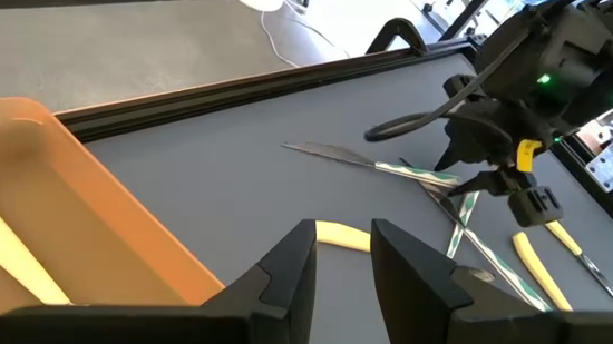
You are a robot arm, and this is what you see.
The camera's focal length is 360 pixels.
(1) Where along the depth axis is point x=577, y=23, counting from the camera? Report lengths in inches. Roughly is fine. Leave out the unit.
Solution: 10
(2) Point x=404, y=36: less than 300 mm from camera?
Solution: no
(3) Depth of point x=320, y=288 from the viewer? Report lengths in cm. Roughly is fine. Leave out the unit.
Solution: 31
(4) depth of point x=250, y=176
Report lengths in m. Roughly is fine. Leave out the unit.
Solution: 0.35
